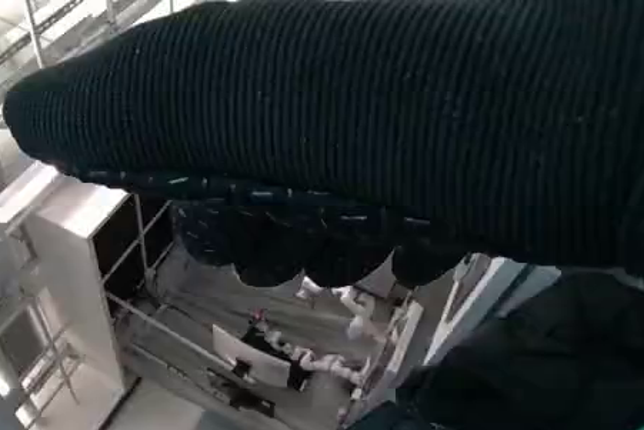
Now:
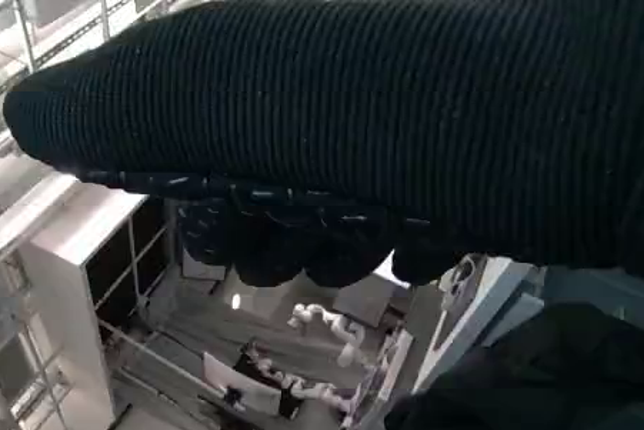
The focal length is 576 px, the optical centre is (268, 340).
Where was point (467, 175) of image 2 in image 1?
on the gripper
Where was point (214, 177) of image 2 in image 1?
on the gripper
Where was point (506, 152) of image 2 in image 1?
on the gripper
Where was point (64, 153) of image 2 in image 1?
on the gripper
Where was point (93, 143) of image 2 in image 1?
on the gripper
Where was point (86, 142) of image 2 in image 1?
on the gripper
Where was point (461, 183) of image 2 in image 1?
on the gripper
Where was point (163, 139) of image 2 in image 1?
on the gripper
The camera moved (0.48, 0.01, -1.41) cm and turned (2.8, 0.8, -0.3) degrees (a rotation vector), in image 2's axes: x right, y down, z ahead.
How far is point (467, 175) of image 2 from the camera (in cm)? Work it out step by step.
Same point in image 1: it moves with the camera, so can't triangulate
Depth by eye ≈ 6.9 cm
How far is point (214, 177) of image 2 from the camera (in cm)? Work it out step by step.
Same point in image 1: it moves with the camera, so can't triangulate
Depth by eye ≈ 8.4 cm
